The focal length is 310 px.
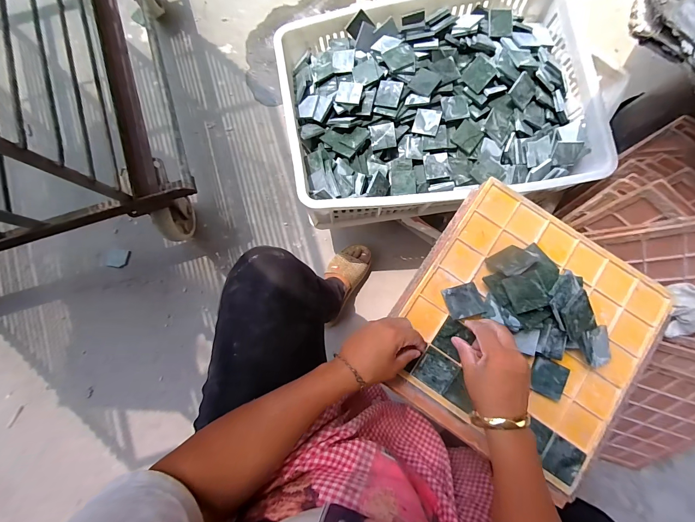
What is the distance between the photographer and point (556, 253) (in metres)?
0.455

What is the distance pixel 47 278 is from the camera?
2.045 ft

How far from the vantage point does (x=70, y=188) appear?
2.235 ft

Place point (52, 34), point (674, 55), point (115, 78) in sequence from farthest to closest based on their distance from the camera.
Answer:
point (115, 78) > point (52, 34) > point (674, 55)

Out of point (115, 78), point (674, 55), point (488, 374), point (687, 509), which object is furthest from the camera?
point (687, 509)

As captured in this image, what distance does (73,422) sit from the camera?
2.337ft

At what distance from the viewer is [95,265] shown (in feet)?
2.181

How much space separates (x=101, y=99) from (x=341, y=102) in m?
0.410

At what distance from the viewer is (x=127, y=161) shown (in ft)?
1.836

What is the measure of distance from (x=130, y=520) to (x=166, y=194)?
0.511 m

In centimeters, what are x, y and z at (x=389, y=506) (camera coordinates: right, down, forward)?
(4.7, 27.3, 34.5)

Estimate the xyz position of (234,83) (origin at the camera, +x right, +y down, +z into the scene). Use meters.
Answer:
(-0.292, -0.458, 0.804)

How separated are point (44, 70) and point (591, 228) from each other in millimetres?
897

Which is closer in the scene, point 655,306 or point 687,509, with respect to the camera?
point 655,306

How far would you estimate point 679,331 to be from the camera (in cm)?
54.3

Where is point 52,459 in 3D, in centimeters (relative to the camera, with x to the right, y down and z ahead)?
(-66.1, 44.4, 69.6)

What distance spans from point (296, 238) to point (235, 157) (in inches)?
10.11

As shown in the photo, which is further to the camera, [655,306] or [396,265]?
[396,265]

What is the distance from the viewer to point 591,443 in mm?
417

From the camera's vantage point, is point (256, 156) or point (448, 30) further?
point (256, 156)

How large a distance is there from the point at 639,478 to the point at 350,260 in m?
0.857

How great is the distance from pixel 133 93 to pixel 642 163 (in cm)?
93.3

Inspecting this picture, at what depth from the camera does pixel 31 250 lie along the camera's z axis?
589 mm
